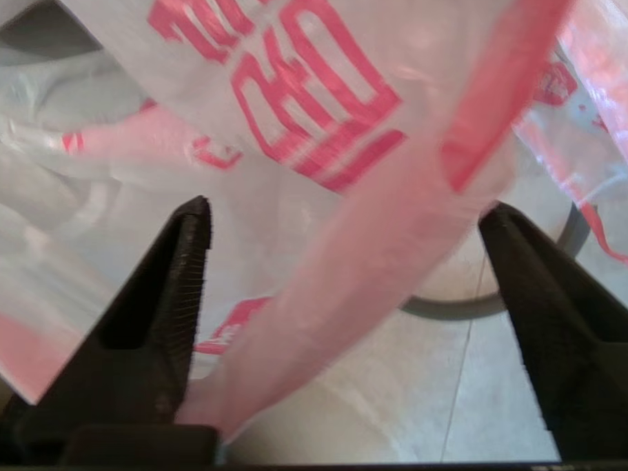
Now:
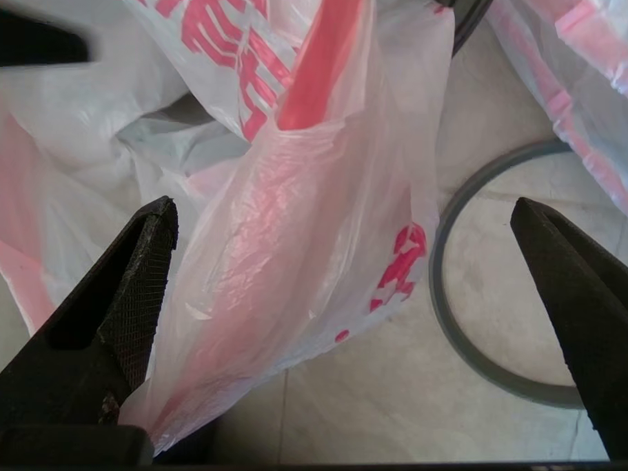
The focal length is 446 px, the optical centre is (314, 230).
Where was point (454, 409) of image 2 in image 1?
[365, 339]
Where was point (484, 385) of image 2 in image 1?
[391, 312]
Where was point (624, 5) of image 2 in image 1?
out of view
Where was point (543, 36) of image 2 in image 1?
out of view
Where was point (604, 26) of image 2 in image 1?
out of view
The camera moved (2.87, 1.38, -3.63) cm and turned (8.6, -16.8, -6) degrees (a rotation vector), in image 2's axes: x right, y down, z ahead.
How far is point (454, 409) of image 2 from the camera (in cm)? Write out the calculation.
Same point in image 1: (365, 339)
Lens distortion: small
Corrected for the turn = (365, 339) rotated by (-8.6, 16.8, 6) degrees = (495, 439)
Parallax in x = 495 - 454 = 41 px
Pixels from centre = 495 - 314 = 181 px
Depth = (focal length * move right - pixels from centre * move ahead) / parallax = (446 * 2.87 - 181 * (-3.63)) / 41 = (1280.02 - (-657.03)) / 41 = 1937.05 / 41 = 47.2 cm
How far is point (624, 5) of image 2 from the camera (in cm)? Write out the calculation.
Same point in image 1: out of view, so can't triangulate
Estimated depth ~ 24.3 cm
